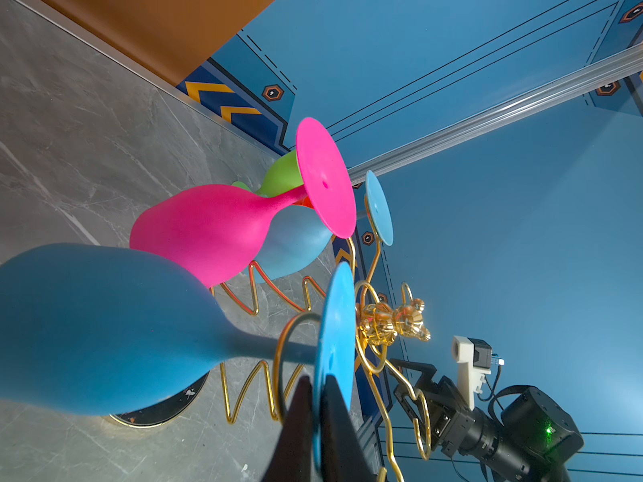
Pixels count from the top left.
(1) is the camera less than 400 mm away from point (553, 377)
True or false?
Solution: False.
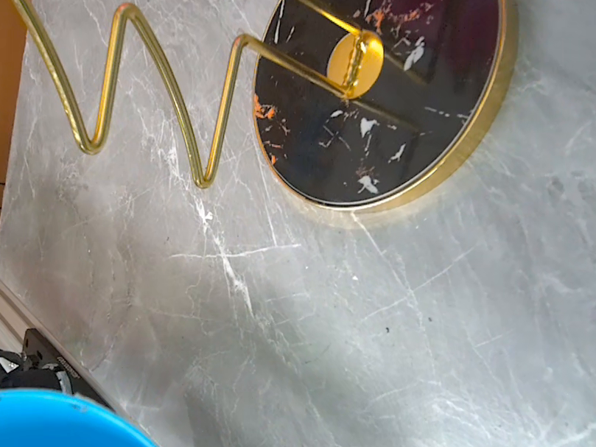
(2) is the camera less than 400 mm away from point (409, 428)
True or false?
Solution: True.
